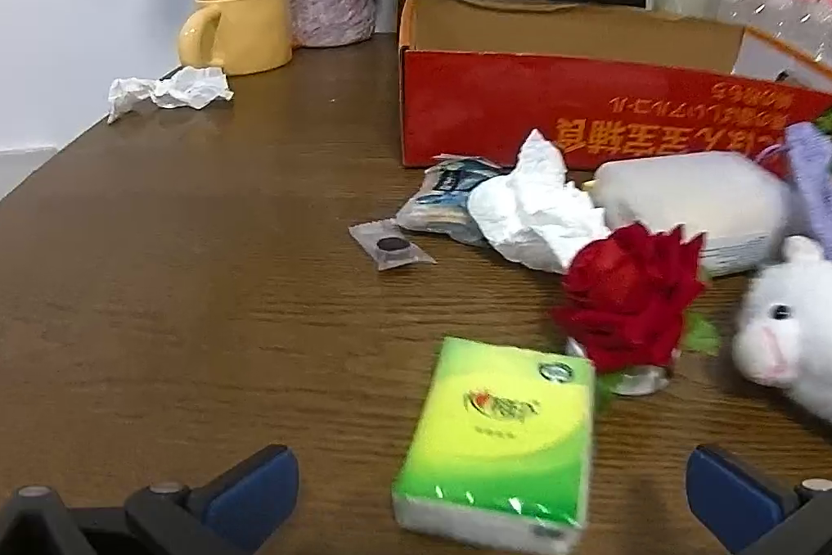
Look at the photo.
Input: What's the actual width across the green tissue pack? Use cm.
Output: about 4.9cm
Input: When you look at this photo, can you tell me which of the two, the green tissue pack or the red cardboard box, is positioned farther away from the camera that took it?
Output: the red cardboard box
